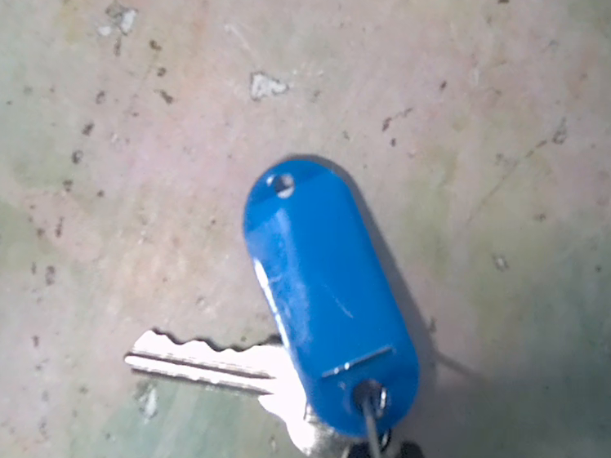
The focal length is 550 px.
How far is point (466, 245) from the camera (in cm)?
10.1
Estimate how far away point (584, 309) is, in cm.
9.9
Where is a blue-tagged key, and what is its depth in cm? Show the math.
Pixel: (305, 231)
Endpoints: (276, 320), (386, 276)
Size in pixels = √((386 − 276)² + (320 − 276)²) = 118 px
Physical size ≈ 2.1 cm
Distance from the camera = focal length × physical size / size in pixels = 550 × 2.1 / 118 = 9.8 cm
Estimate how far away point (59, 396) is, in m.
0.11
